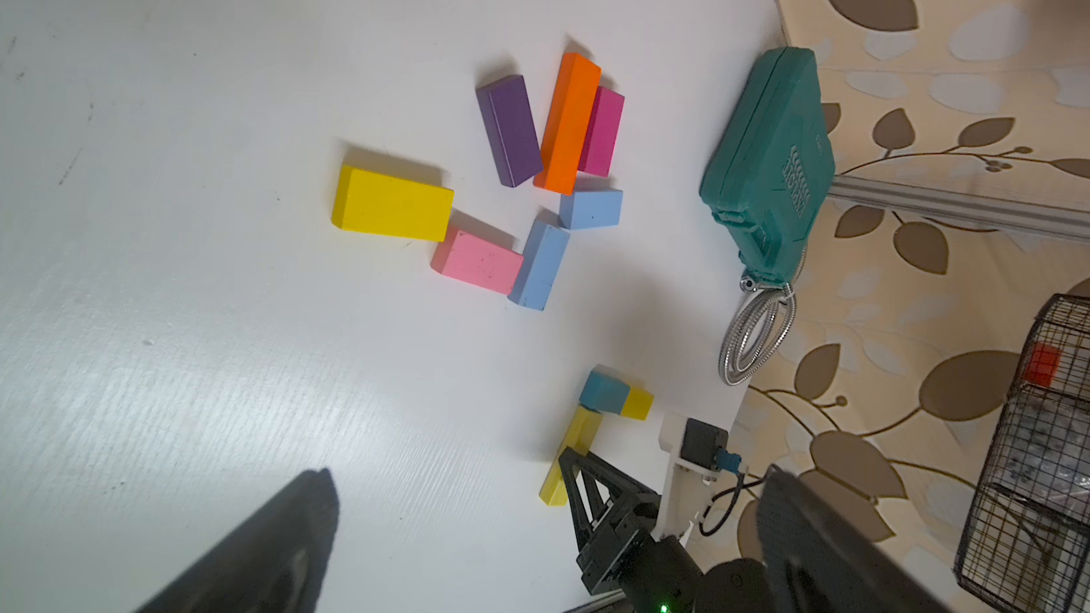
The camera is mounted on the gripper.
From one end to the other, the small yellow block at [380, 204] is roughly 0.060 metres.
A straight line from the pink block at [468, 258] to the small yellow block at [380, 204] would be 0.067 metres long.
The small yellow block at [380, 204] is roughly 0.029 metres across.
